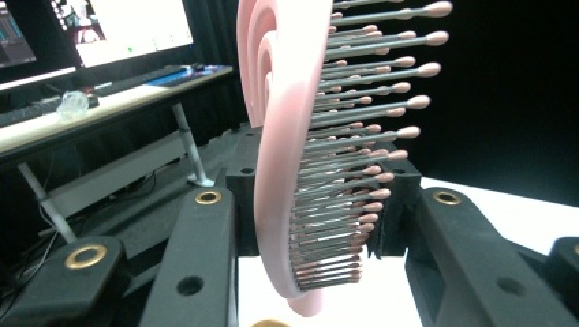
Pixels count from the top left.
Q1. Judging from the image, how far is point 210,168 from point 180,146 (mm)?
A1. 331 mm or so.

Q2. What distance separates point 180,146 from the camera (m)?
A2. About 1.83 m.

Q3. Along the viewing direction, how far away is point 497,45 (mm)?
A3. That's 498 mm.

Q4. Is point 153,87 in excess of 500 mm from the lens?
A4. Yep

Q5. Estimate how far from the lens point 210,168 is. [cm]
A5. Maybe 211 cm.

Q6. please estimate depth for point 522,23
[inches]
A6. It's 18 in away.

